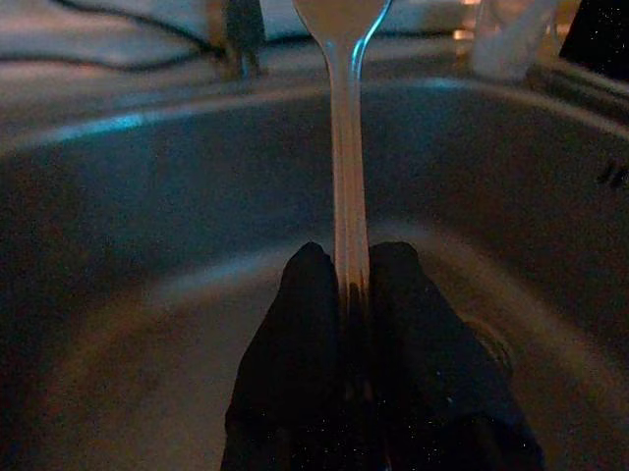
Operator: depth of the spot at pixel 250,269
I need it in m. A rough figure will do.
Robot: 0.38
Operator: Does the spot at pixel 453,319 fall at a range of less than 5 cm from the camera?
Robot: no
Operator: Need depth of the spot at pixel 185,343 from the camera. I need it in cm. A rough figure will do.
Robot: 33
